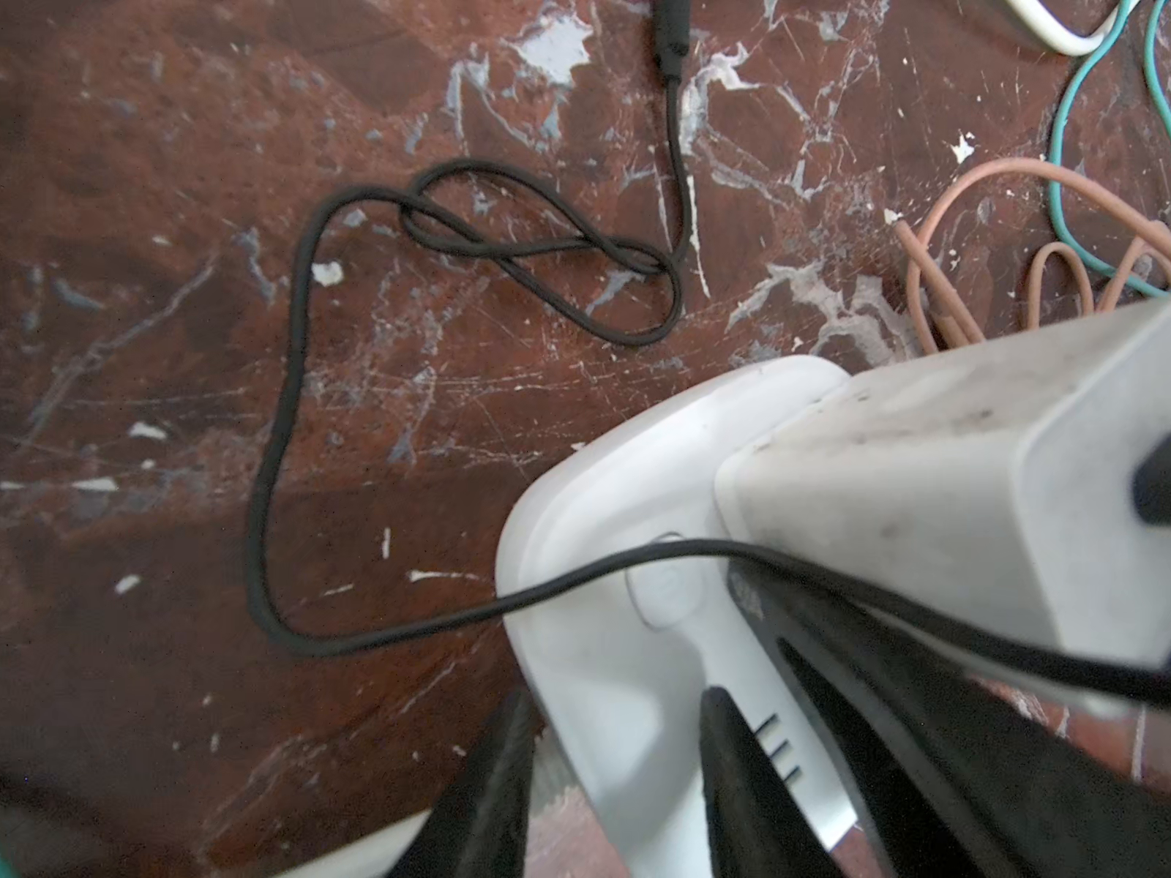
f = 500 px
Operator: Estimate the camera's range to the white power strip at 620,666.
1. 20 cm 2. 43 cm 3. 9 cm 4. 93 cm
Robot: 3
